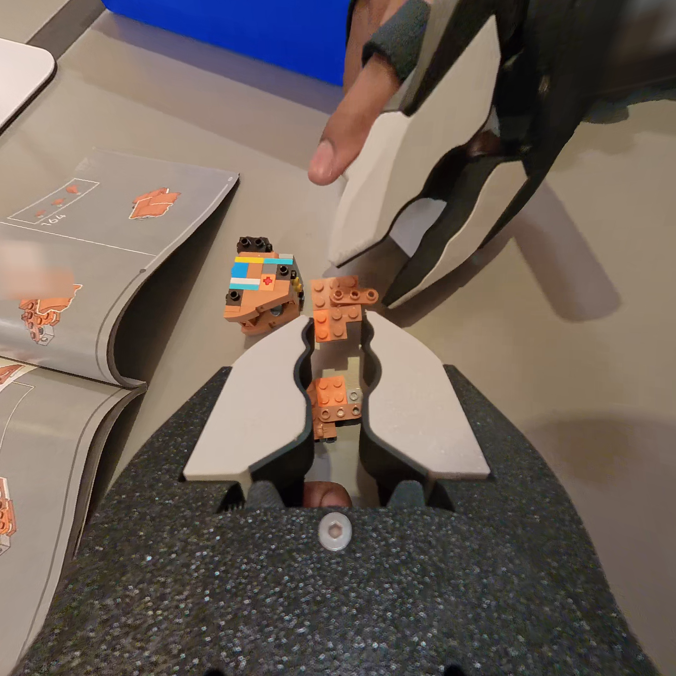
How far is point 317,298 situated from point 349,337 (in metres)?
0.042

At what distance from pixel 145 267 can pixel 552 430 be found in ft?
0.787

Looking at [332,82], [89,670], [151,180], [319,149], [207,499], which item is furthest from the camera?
[332,82]

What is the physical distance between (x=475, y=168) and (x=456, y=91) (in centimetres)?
4.1

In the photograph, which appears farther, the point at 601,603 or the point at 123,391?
the point at 123,391

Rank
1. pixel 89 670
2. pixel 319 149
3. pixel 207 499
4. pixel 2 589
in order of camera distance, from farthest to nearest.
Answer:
pixel 2 589
pixel 319 149
pixel 207 499
pixel 89 670

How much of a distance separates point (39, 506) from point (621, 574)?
0.935 feet

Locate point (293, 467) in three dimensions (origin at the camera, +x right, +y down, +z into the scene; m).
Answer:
(-0.011, 0.033, 0.072)

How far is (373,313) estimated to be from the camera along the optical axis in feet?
0.405

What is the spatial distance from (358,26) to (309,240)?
0.108 metres

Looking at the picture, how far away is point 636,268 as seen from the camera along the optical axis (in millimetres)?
178

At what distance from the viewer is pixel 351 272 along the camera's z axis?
0.188 m

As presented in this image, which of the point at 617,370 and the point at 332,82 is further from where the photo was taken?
the point at 332,82

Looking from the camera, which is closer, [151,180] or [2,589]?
[2,589]

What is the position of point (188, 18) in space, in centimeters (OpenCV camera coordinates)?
(-12.9, -27.7, 24.6)

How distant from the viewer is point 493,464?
0.065 m

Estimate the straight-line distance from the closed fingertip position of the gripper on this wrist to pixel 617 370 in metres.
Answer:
0.162

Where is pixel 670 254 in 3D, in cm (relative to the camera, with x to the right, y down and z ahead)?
(21.0, -5.3, 17.9)

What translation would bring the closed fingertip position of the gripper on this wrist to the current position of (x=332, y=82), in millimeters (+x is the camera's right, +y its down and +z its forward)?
(-4, -202, 91)

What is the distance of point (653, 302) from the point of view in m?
0.171

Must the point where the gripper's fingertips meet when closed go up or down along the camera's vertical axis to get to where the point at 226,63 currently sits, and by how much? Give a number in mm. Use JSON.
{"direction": "up", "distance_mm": 234}

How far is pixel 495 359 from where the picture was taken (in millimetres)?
166

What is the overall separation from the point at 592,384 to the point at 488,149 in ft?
0.455

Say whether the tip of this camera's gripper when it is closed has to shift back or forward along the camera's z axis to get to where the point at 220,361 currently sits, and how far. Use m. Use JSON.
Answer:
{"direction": "forward", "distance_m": 0.030}

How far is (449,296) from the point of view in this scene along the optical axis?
0.587 ft

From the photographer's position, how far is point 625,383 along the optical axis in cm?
15.8

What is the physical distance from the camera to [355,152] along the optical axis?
115 mm
